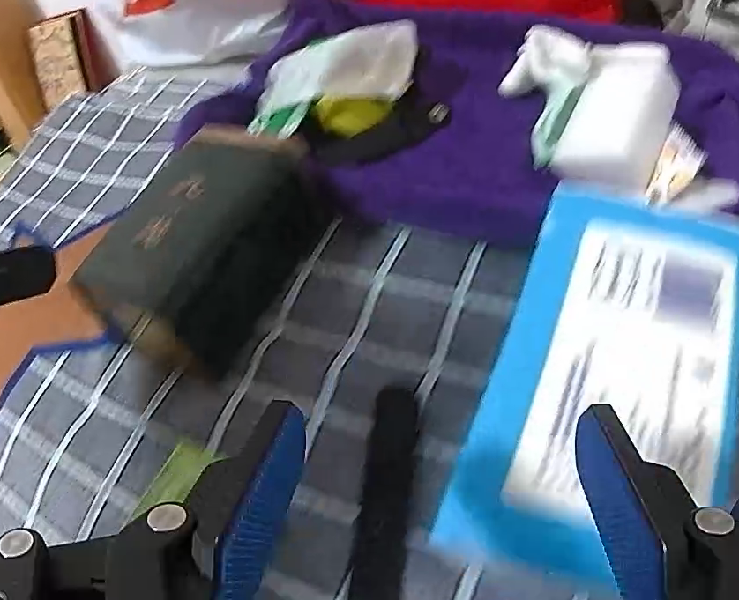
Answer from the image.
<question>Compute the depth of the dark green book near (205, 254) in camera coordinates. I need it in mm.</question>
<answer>236 mm</answer>
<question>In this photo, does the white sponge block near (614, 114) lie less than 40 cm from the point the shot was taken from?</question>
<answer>Yes</answer>
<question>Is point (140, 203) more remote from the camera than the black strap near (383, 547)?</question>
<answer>Yes</answer>
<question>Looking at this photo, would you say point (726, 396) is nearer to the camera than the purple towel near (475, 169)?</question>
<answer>Yes</answer>
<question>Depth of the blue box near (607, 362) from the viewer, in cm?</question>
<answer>16.8 cm</answer>
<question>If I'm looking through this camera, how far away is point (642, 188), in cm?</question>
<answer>25.0 cm</answer>
